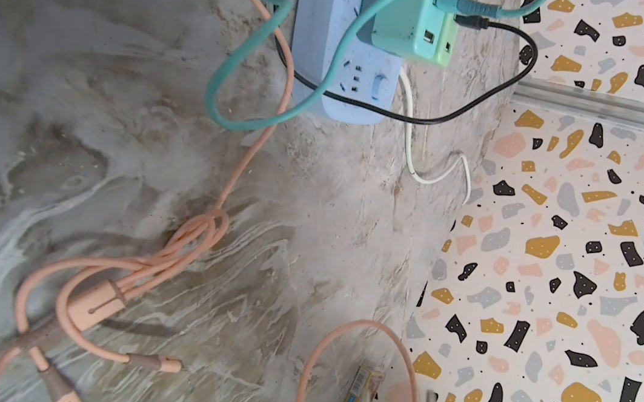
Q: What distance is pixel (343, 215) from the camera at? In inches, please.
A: ~14.9 inches.
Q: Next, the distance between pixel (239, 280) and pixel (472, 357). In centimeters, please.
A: ~53.1 centimeters.
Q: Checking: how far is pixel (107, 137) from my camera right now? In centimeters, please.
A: ~19.8 centimeters.
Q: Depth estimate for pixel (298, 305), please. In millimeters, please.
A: ~364 millimeters.
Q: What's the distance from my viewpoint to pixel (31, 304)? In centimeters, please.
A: ~19.4 centimeters.
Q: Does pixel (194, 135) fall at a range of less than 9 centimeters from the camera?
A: No.
